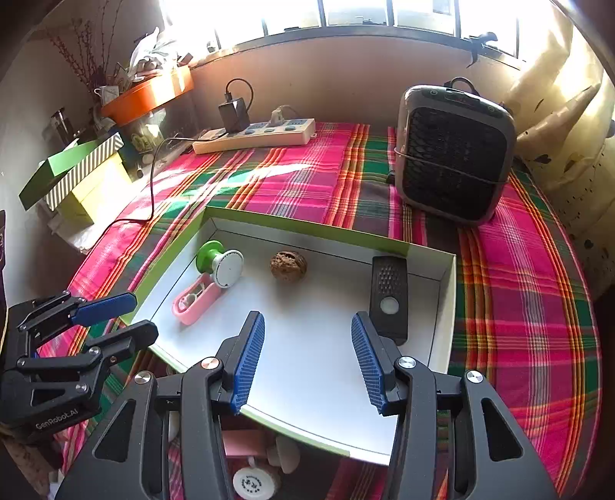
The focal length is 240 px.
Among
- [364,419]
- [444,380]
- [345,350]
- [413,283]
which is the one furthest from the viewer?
[413,283]

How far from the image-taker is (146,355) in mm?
169

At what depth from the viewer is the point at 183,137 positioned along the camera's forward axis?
526mm

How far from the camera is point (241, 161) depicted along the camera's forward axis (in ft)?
1.21

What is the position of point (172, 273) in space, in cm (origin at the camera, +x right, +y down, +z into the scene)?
(-13.2, 1.5, 20.8)

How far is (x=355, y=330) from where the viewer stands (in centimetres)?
11.0

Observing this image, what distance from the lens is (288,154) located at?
1.159 feet

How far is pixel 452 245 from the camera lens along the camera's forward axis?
19.9 cm

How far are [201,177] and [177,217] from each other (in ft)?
0.34

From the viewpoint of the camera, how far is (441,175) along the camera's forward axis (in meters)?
0.18

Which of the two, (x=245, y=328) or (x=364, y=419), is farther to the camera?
(x=364, y=419)

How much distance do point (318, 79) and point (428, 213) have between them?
1.307 feet

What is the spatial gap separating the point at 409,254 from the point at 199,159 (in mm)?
436

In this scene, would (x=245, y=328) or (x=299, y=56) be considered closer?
(x=245, y=328)

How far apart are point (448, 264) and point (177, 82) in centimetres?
65.1

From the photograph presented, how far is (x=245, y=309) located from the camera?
0.19m

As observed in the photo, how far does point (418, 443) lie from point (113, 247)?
16.36 inches

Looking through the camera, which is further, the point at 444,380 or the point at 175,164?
the point at 175,164

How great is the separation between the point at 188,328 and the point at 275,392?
94mm

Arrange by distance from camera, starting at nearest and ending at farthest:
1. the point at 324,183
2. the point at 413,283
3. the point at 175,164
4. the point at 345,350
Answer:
the point at 345,350 < the point at 413,283 < the point at 324,183 < the point at 175,164

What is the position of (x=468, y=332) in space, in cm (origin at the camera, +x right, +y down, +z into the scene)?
(12.7, 5.8, 14.7)

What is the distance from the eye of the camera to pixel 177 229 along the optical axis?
0.896ft

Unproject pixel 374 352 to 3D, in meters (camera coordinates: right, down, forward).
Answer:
(0.026, 0.037, 0.084)
